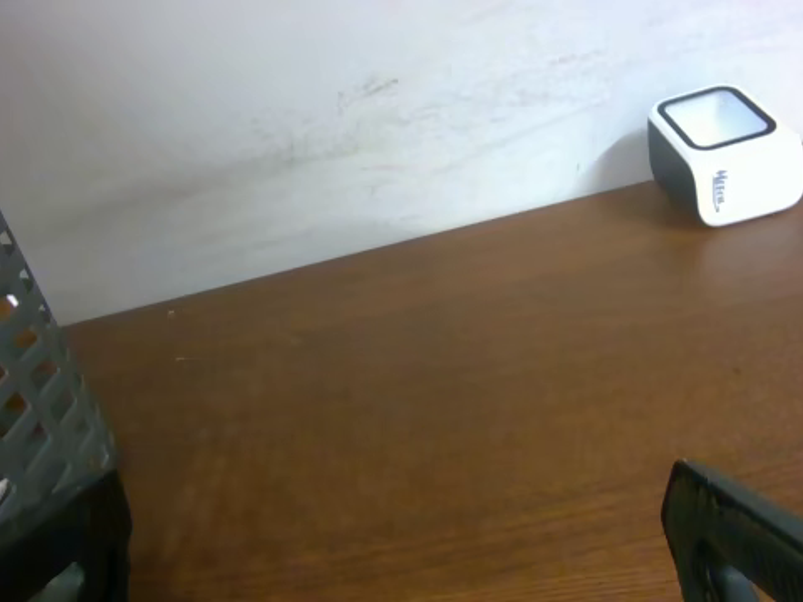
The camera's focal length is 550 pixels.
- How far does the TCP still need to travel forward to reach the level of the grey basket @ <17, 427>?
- 14.3 cm
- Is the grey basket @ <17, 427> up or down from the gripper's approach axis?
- down
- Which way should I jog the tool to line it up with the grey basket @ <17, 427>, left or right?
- left
